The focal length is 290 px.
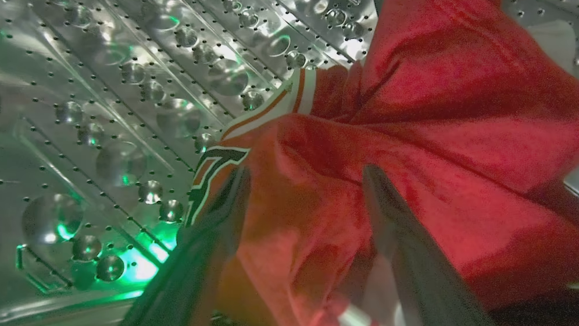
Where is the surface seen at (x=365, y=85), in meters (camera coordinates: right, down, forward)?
(0.049, -0.049, 0.180)

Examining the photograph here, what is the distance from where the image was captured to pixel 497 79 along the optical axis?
15.7 cm

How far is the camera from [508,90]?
15.3cm

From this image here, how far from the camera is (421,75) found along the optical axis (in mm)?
167

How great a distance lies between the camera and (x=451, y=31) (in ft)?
0.547

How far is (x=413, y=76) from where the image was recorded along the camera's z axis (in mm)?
167

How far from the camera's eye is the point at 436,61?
0.165 metres

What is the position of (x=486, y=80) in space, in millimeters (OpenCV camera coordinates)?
(116, -49, 159)

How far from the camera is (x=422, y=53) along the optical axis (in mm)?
168

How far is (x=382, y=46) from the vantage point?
17.7 cm
